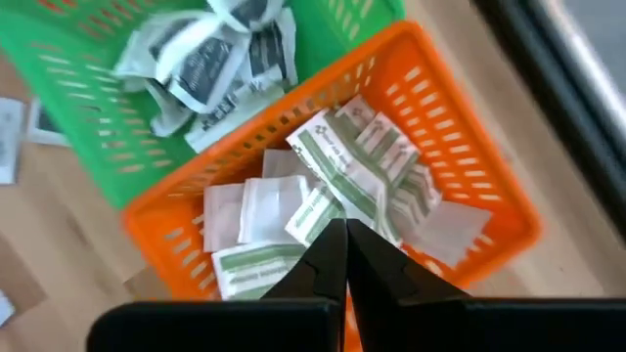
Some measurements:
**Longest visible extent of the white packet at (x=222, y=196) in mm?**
roughly 34 mm

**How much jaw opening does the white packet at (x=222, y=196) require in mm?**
roughly 19 mm

